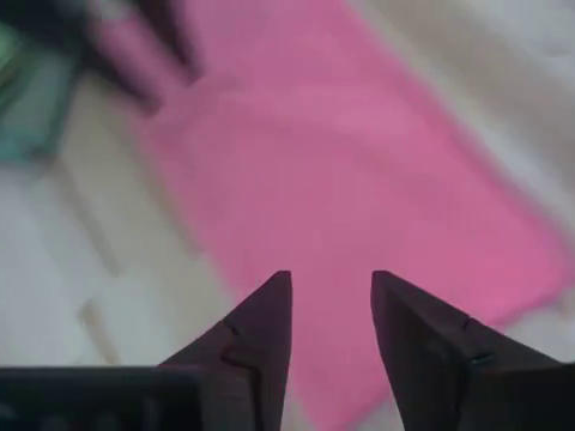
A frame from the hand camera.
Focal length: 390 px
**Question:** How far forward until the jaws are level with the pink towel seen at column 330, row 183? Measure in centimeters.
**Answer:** 11.7

